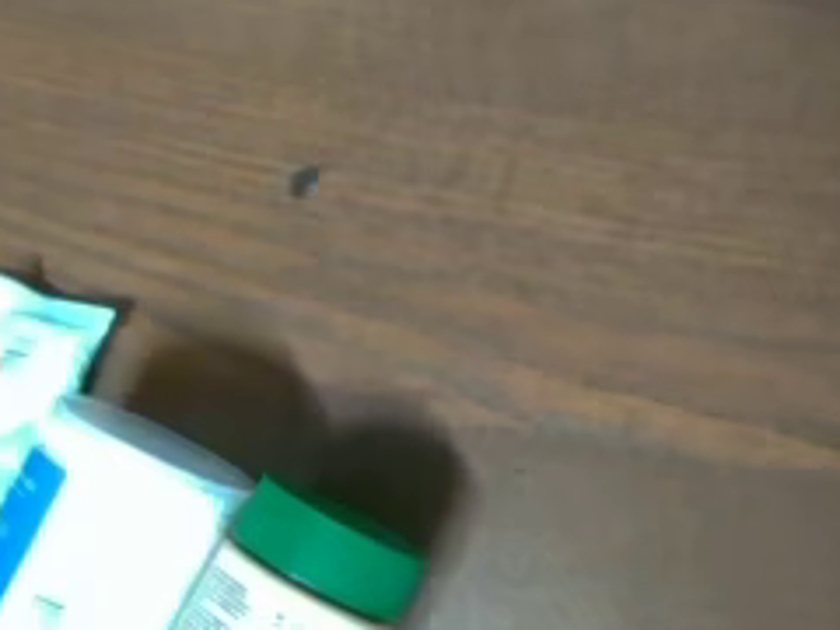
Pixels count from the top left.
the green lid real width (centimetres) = 2.8
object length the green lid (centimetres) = 6.5
